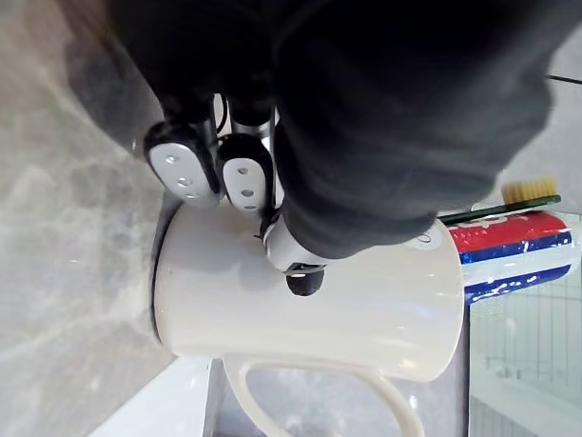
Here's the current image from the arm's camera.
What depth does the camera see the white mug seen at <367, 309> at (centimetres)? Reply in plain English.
14.0 centimeters, roughly.
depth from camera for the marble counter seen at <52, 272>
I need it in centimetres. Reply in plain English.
Around 8.6 centimeters.
